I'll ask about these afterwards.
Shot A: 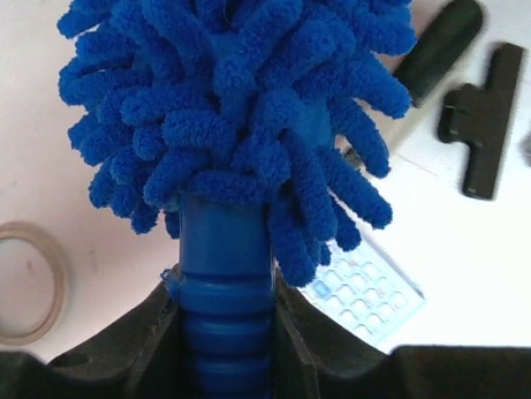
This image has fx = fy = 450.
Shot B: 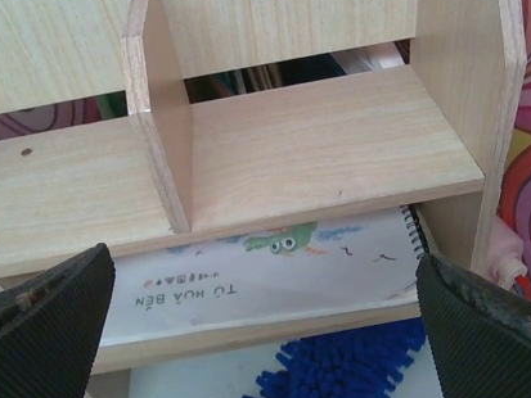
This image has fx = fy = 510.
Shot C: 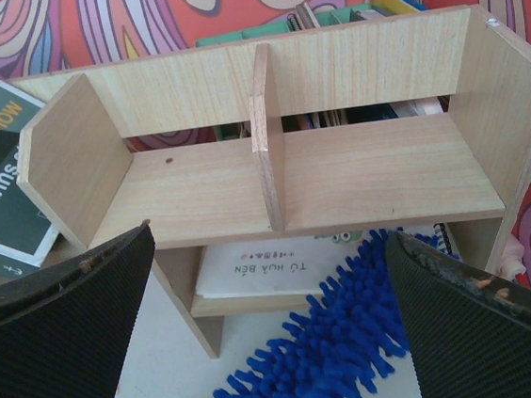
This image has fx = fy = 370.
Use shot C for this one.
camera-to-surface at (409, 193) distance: 325 mm
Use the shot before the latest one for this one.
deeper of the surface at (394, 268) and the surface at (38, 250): the surface at (394, 268)
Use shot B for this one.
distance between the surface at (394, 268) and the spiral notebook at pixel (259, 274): 108 mm
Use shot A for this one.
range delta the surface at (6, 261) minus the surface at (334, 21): 252 mm
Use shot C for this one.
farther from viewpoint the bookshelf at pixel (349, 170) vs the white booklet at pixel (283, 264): the white booklet
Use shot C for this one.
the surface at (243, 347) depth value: 515 mm
